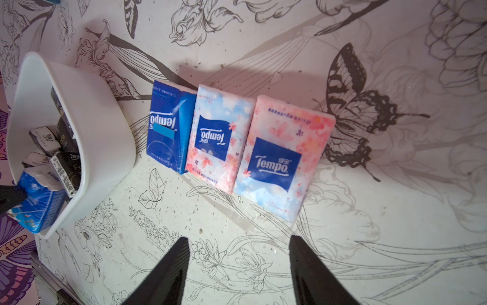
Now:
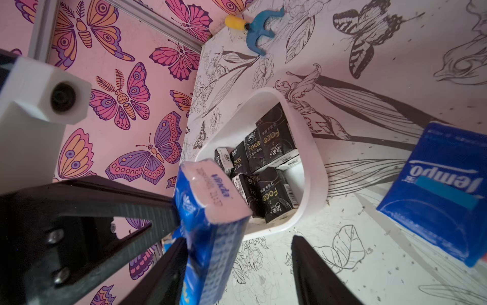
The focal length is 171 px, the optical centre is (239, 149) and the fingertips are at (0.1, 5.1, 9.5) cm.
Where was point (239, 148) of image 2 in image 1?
[59, 125]
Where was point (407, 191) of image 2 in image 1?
[151, 135]
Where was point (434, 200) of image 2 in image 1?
[161, 138]
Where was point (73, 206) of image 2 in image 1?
out of view
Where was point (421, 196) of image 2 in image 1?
[156, 137]
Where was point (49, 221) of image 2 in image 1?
out of view
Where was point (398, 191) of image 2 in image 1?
[149, 137]
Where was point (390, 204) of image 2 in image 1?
[148, 147]
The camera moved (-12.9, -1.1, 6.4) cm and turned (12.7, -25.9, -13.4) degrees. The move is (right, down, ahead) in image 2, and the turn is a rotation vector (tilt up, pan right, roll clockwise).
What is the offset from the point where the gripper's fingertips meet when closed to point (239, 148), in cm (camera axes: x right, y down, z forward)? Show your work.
Same point in image 1: (59, 125)
Lens distortion: small
With the camera's turn undone = (59, 125) rotated by (-12.7, 25.9, 13.4) degrees = (180, 142)
Parallax in x = 180 − 239 = -59 px
Pixels from centre = 180 − 239 = -59 px
Depth = (focal length × move right − pixels from centre × move ahead) ÷ parallax = (171 × (-12.9) − (-59) × 6.4) ÷ (-59) = (-2205.9 − (-377.6)) ÷ (-59) = -1828.3 ÷ (-59) = 31.0 cm
Right of the camera = (x − centre x) × depth ÷ focal length = (239 − 239) × 31.0 ÷ 171 = 0.0 cm
Down from the camera = (y − centre y) × depth ÷ focal length = (148 − 149) × 31.0 ÷ 171 = -0.2 cm
From the fingertips = (right, down, depth) − fingertips = (0.0, -0.2, 31.0) − (0.1, 5.1, 9.5) = (-0.1, -5.3, 21.5) cm
Would closing now pinch that exact spot? no
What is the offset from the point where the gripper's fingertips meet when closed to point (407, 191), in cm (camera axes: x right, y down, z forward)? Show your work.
Same point in image 1: (151, 135)
Lens distortion: small
With the camera's turn undone = (151, 135) rotated by (-12.7, 25.9, 13.4) degrees = (235, 163)
Parallax in x = 235 − 407 = -172 px
Pixels from centre = 235 − 239 = -4 px
Depth = (focal length × move right − pixels from centre × move ahead) ÷ parallax = (171 × (-12.9) − (-4) × 6.4) ÷ (-172) = (-2205.9 − (-25.6)) ÷ (-172) = -2180.3 ÷ (-172) = 12.7 cm
Right of the camera ≈ 12.6 cm
Down from the camera ≈ 2.9 cm
From the fingertips = (right, down, depth) − fingertips = (12.6, 2.9, 12.7) − (0.1, 5.1, 9.5) = (12.5, -2.2, 3.2) cm
Would closing now pinch that exact spot? no
